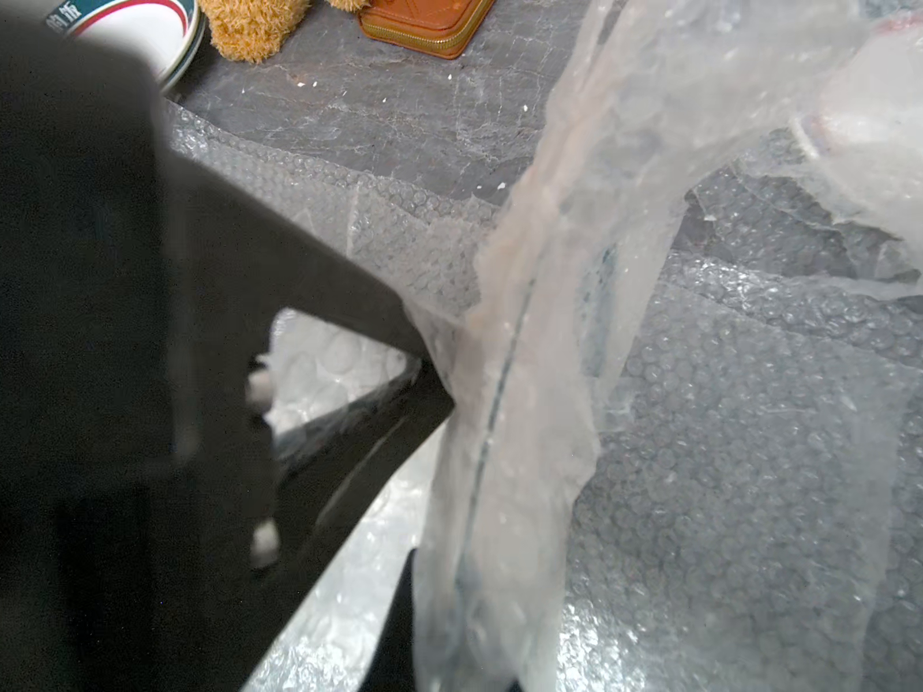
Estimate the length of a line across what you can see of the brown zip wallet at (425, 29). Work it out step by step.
True span ≈ 10.1 cm
Edges: (361, 29), (476, 29)
Span in the image = 476 - 361 = 115 px
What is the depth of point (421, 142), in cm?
30.2
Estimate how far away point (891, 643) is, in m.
0.174
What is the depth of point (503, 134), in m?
0.292
